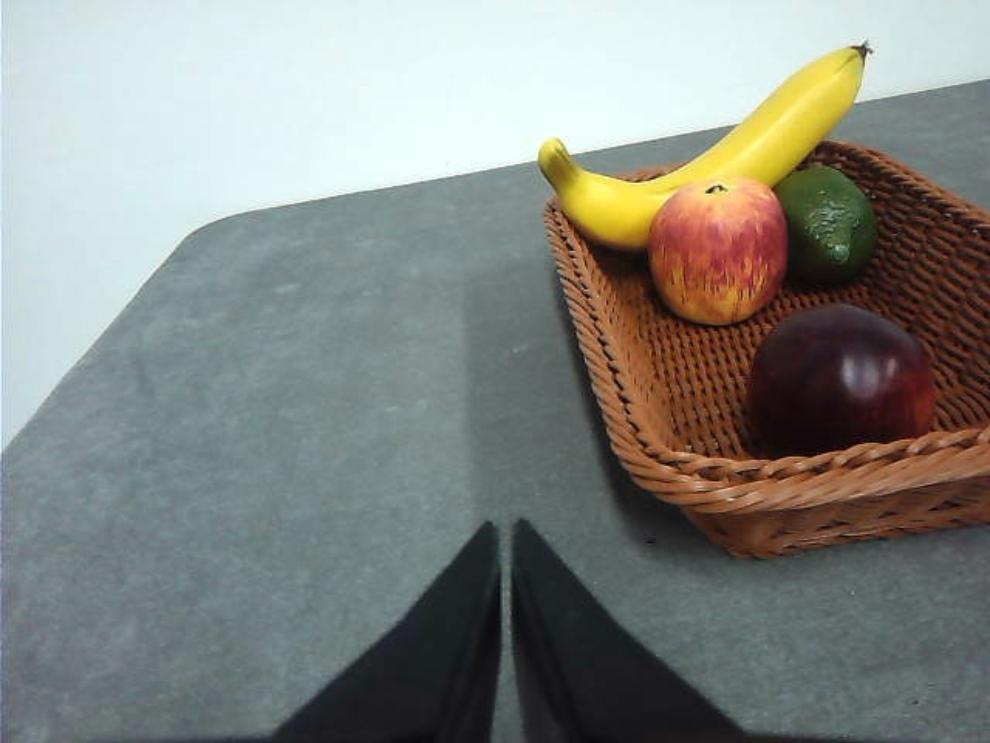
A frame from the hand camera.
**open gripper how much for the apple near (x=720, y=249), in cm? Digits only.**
6.8

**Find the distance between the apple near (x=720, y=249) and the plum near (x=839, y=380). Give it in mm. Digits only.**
115

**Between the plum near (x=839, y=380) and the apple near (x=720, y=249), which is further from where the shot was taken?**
apple

